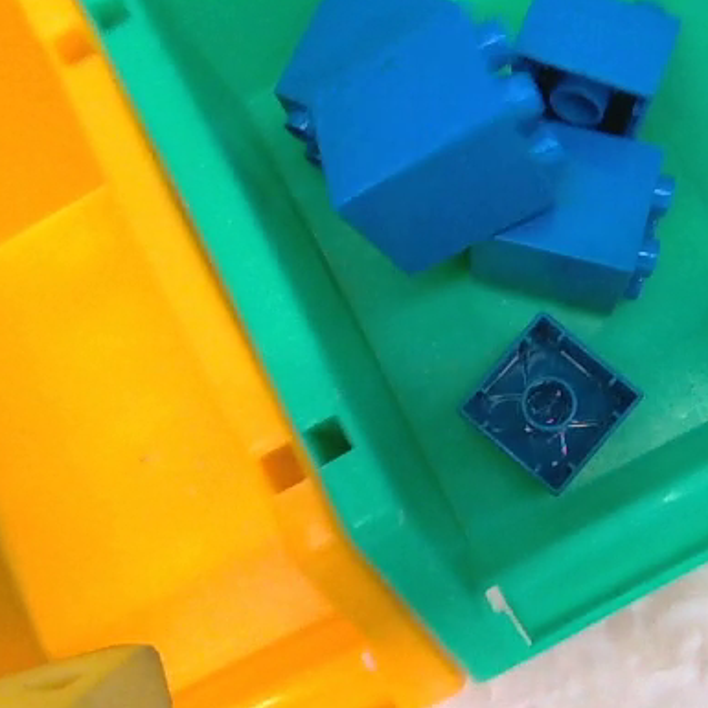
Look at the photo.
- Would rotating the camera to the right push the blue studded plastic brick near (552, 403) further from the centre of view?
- No
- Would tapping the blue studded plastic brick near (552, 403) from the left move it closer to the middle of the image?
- No
